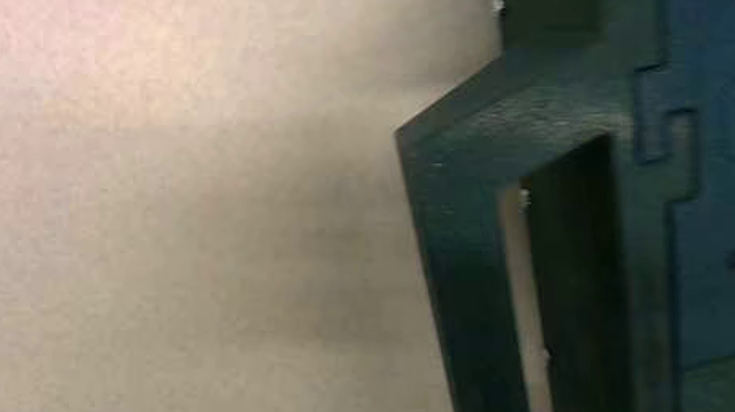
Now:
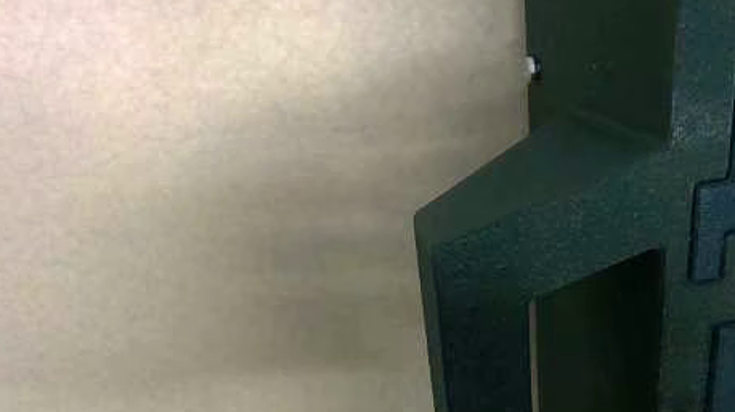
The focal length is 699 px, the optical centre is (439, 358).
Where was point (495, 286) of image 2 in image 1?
moved
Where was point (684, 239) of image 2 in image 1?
moved
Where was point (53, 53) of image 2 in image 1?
out of view
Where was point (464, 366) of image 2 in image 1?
moved
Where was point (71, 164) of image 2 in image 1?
out of view
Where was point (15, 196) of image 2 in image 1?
out of view
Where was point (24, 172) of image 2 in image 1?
out of view
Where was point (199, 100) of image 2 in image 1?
out of view
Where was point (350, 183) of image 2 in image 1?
out of view
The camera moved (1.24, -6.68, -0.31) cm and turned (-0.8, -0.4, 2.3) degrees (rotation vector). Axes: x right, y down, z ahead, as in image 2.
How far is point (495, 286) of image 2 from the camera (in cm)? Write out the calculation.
In image 1: it moved, so can't triangulate
Depth: about 10.7 cm
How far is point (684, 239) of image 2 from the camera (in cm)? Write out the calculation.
In image 1: it moved, so can't triangulate
Depth: about 11.0 cm
